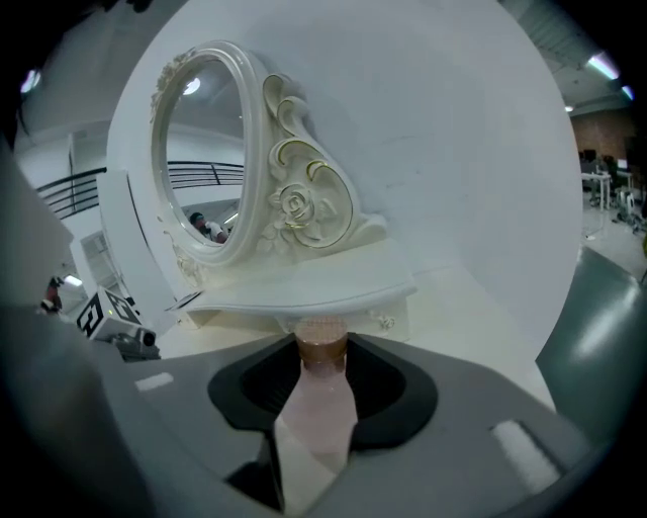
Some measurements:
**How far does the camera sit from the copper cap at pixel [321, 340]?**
roughly 0.091 metres

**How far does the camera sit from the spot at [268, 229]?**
roughly 0.273 metres

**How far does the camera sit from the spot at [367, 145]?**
roughly 0.187 metres

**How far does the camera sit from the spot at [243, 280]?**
roughly 0.350 metres

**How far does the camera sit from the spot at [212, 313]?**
roughly 0.396 metres

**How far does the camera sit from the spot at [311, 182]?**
roughly 0.213 metres

